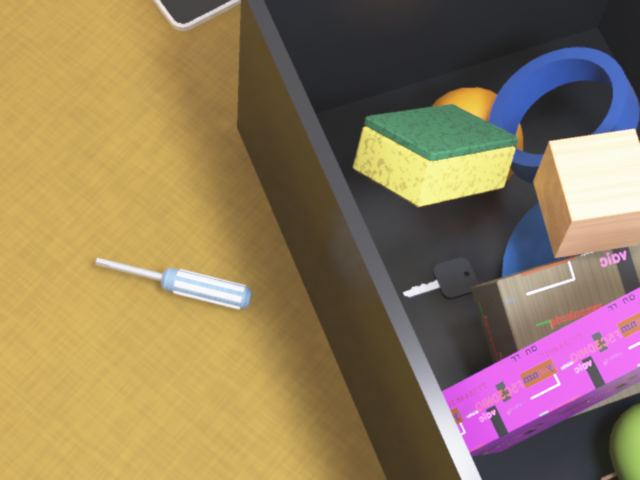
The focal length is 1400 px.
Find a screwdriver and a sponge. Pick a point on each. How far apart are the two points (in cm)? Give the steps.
Screwdriver: pixel (191, 284), depth ≈ 94.0 cm
Sponge: pixel (434, 153), depth ≈ 82.7 cm
Offset in the image plane ≈ 17.4 cm
Depth offset = 94.0 − 82.7 = 11.3 cm
Distance = √(offset in the image plane² + depth offset²) = √(17.4² + 11.3²) = 20.7 cm
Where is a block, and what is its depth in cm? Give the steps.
Position in the image: (591, 192)
Opposite edges: (582, 137), (599, 250)
Size in pixels = √((599 − 582)² + (250 − 137)²) = 114 px
Actual size ≈ 7.2 cm
Distance = focal length × actual size / size in pixels = 1400 × 7.2 / 114 = 88.4 cm
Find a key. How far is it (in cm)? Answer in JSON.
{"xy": [449, 280], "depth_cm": 96.4}
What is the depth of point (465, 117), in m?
0.90
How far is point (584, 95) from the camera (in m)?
1.04
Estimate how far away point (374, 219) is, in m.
0.98
